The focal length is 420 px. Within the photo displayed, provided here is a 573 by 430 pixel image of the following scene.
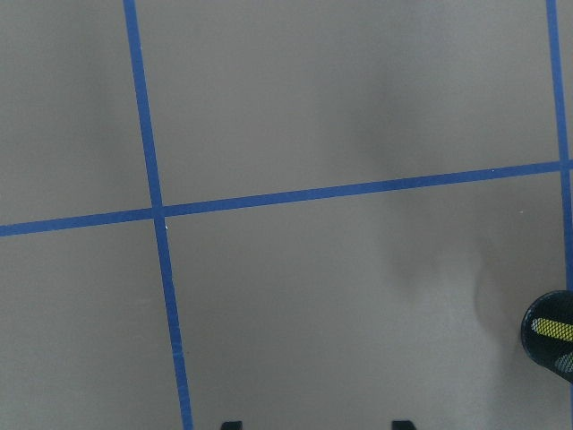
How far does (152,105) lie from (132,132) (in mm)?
31

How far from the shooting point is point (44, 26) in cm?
36.9

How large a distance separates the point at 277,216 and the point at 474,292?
21.2 cm

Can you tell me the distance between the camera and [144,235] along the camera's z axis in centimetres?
38.9

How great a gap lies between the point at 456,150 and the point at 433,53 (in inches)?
3.72

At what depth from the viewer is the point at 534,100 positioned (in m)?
0.406

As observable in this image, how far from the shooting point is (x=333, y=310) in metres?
0.408

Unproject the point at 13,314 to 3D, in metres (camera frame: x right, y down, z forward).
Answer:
(-0.255, 0.092, 0.387)

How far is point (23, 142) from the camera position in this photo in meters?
0.375

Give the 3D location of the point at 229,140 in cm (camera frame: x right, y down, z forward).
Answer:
(-5.3, -7.1, 38.8)

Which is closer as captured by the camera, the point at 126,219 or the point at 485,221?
the point at 126,219

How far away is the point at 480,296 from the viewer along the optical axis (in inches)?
16.43

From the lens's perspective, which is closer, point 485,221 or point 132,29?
point 132,29

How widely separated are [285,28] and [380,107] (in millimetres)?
116

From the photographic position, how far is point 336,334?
1.345 feet

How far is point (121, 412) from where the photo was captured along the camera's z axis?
1.314 ft

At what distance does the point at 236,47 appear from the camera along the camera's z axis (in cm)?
38.2

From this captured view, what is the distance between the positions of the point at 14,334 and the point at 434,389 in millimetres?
412

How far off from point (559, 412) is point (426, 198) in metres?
0.270

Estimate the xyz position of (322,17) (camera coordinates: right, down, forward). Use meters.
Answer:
(0.034, -0.185, 0.386)
